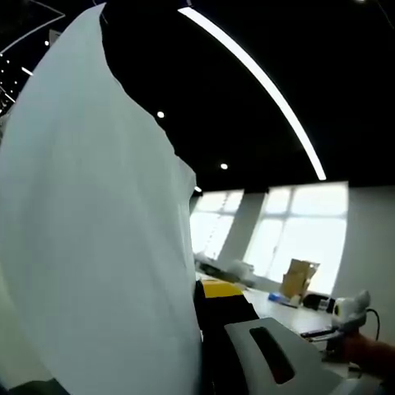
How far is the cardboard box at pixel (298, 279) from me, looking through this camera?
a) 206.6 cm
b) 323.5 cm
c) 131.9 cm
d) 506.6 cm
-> c
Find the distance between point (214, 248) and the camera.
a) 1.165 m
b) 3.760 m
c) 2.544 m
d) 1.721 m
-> b
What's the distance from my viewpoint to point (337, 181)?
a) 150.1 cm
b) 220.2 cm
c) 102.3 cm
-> b
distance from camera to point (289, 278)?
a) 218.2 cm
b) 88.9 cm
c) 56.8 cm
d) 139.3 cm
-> d
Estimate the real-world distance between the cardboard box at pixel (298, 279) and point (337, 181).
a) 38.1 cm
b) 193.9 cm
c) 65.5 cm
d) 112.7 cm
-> b
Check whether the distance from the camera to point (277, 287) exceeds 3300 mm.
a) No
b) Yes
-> a
